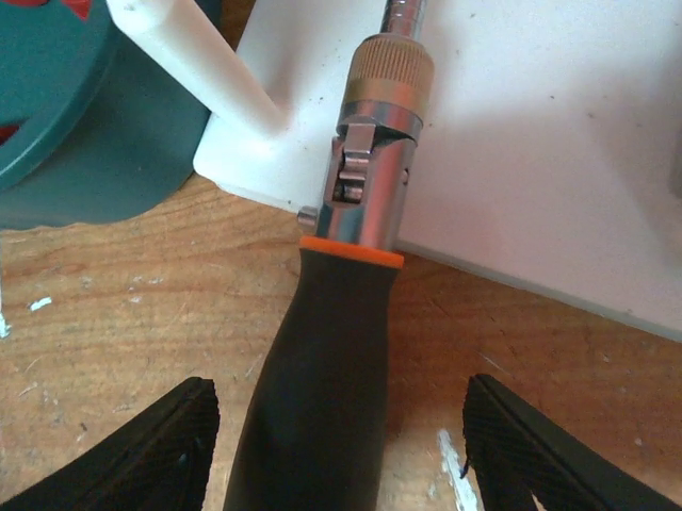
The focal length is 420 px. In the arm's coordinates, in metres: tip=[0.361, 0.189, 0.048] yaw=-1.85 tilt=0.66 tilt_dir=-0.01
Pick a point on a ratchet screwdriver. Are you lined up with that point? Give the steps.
Ratchet screwdriver: pixel (311, 441)
Going straight down, the gripper lands at: (341, 396)
Gap right in the image ≈ -0.003 m
Gap up in the image ≈ -0.007 m
Image right, in the arm's axes = (cos(yaw), sin(yaw)) = (cos(-1.85), sin(-1.85)) = (-0.276, -0.961)
Image up, in the arm's axes = (-sin(yaw), cos(yaw)) = (0.961, -0.276)
Move = gap right * image right + gap up * image up = -0.003 * (-0.276, -0.961) + (-0.007) * (0.961, -0.276) = (-0.006, 0.005) m
Goal = tip + move = (0.361, 0.189) + (-0.006, 0.005) = (0.355, 0.194) m
Length of the move = sqrt((-0.006)^2 + 0.005^2) = 0.008 m
Lined up (within 0.02 m)? 0.008 < 0.02, so yes
